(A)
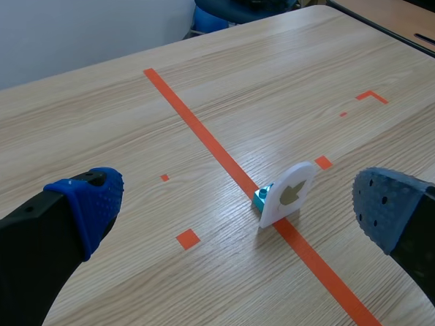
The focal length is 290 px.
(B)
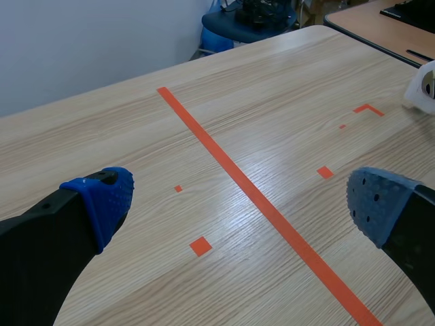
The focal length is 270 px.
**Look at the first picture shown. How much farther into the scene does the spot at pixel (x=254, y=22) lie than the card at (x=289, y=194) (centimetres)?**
34.5

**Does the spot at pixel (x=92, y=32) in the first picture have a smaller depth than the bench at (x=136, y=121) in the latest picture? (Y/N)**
N

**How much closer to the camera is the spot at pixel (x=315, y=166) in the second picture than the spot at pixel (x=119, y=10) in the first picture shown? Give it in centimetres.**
81.5

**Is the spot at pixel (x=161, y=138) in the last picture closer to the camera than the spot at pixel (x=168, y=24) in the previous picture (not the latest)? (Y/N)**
Y

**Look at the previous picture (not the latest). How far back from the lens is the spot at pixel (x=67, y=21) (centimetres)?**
104.5

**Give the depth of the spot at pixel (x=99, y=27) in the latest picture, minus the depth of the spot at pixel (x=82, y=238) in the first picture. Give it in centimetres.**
97.1

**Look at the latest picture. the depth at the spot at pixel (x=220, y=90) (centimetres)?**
51.9

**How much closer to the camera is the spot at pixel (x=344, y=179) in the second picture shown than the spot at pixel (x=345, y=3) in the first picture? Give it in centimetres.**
36.9

